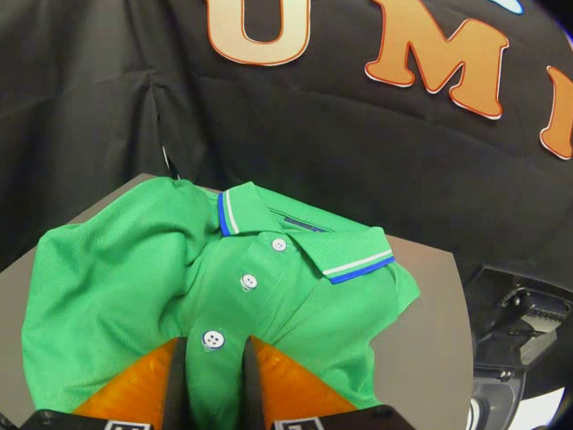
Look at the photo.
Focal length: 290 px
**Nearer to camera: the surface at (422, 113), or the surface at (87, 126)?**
surface at (87, 126)

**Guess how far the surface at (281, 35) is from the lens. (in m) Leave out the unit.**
0.630

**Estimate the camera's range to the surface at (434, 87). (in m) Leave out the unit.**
0.618

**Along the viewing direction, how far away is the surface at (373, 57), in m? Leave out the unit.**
0.619

